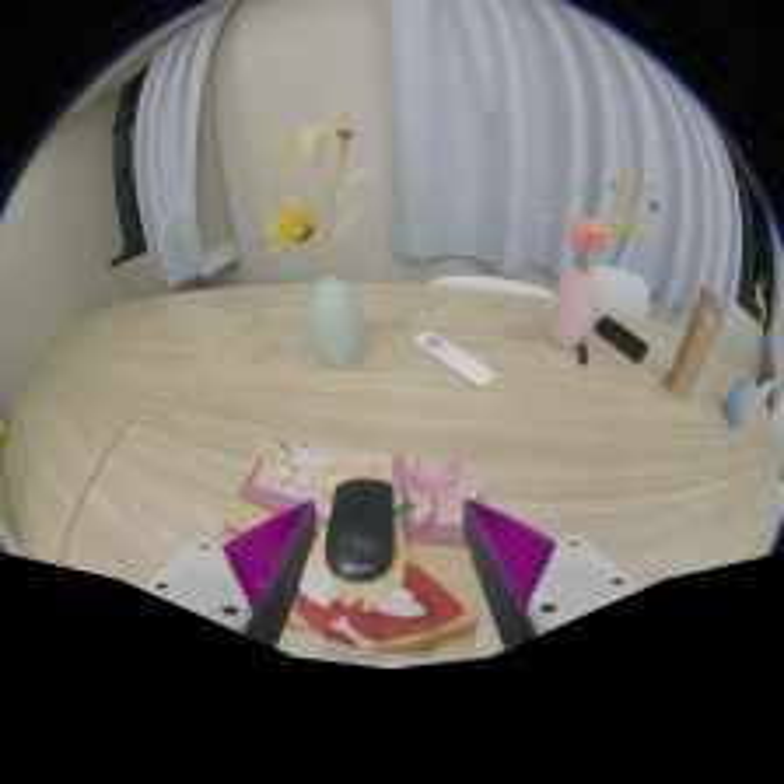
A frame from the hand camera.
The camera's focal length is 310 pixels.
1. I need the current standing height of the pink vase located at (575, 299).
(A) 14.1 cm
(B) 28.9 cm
(A) 14.1 cm
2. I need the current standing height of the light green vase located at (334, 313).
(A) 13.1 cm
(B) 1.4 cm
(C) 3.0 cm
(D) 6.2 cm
(A) 13.1 cm
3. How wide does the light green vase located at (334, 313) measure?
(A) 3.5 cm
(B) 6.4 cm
(B) 6.4 cm
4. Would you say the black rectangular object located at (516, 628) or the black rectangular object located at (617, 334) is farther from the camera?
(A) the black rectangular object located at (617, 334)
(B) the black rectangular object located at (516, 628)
(A) the black rectangular object located at (617, 334)
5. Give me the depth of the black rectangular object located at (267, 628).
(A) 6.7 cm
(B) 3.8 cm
(A) 6.7 cm
